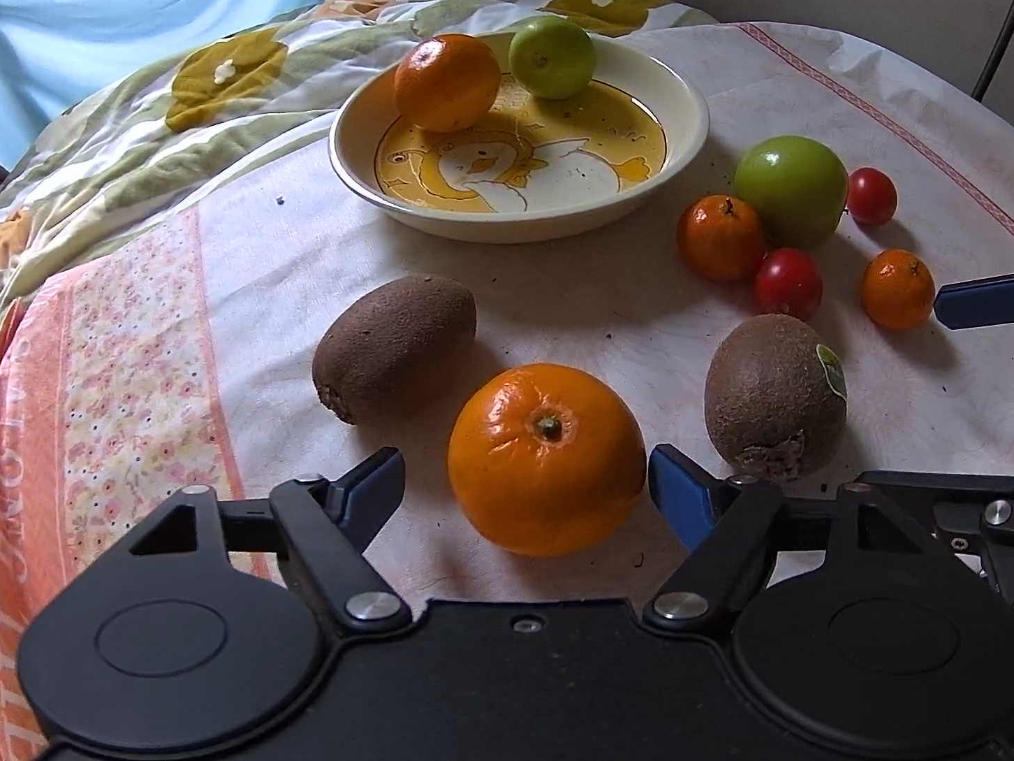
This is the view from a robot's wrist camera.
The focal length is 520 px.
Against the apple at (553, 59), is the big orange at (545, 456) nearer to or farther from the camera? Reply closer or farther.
Closer
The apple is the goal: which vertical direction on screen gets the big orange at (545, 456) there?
Up
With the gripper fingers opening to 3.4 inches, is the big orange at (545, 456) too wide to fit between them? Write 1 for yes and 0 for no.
0
